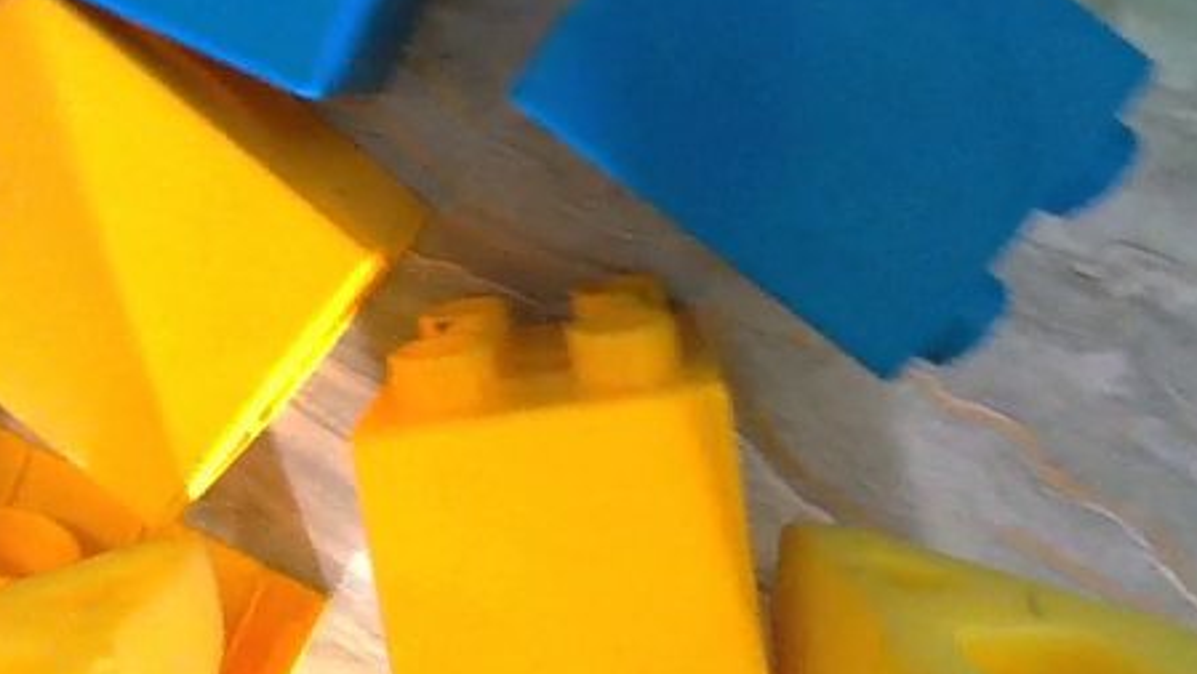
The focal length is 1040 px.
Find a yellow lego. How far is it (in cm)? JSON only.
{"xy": [550, 486], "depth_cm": 8.6}
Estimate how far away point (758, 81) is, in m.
0.08
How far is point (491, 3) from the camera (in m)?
0.11
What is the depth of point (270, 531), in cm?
12.2
